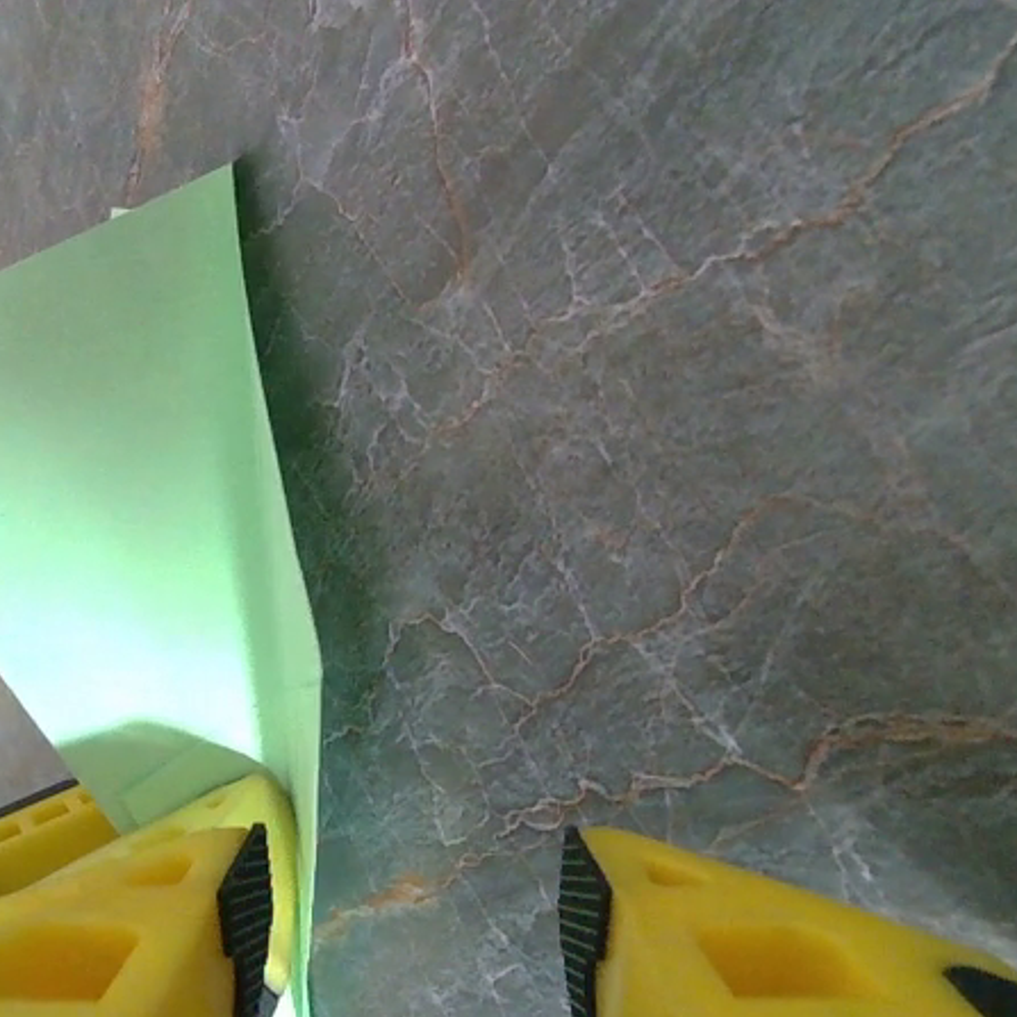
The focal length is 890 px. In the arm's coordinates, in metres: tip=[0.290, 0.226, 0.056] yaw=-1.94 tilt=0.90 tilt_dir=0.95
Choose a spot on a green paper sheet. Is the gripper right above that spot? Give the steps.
Green paper sheet: at (53, 428)
Where the gripper would land: (652, 752)
Gap right in the image ≈ -0.119 m
Gap up in the image ≈ 0.033 m
Image right, in the arm's axes = (cos(yaw), sin(yaw)) = (cos(-1.94), sin(-1.94)) = (-0.361, -0.933)
Image up, in the arm's axes = (-sin(yaw), cos(yaw)) = (0.933, -0.361)
Move = gap right × image right + gap up × image up = -0.119 × (-0.361, -0.933) + 0.033 × (0.933, -0.361) = (0.074, 0.099) m
Target = tip + move = (0.290, 0.226) + (0.074, 0.099) = (0.364, 0.325) m
Length of the move = √(0.074² + 0.099²) = 0.124 m
Lined up (within 0.02 m)? 0.124 ≥ 0.02, so no
